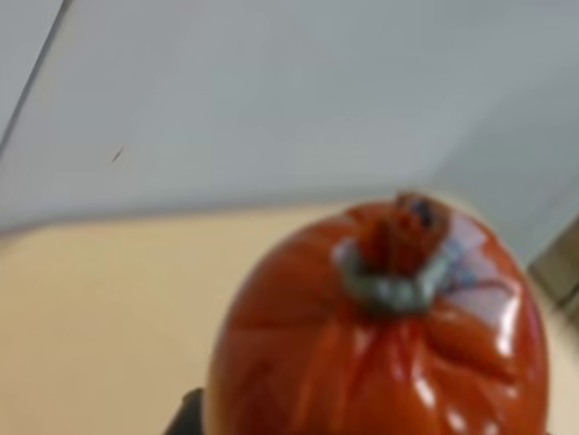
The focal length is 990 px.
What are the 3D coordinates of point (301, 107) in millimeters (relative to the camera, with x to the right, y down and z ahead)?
(8, -73, 663)

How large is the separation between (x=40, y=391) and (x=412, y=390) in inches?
18.57

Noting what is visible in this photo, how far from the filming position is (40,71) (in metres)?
0.507

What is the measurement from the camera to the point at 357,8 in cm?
60.9

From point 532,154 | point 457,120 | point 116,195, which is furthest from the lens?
point 532,154

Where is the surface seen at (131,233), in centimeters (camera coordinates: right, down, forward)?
(-10.1, 1.0, 64.1)

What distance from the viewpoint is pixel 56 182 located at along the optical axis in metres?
0.584

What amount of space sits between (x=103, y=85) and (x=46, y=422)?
0.585 ft

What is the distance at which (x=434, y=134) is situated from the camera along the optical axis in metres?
0.806

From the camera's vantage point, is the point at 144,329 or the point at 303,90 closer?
the point at 144,329

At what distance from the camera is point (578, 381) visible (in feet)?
2.478

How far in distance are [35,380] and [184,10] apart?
20.8 centimetres

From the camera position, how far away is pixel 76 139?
22.17 inches

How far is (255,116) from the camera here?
64.4 cm

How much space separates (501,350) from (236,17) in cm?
48.9

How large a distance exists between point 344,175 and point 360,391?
27.62 inches

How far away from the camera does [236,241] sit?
27.03 inches

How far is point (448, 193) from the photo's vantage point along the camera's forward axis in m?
0.911

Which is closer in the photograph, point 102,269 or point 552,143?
point 102,269

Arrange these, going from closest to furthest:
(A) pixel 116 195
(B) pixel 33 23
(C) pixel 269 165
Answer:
(B) pixel 33 23, (A) pixel 116 195, (C) pixel 269 165

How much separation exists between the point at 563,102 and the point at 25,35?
22.05 inches

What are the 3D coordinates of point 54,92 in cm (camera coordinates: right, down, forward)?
(-12.2, -6.5, 52.4)

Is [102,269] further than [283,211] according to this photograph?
No
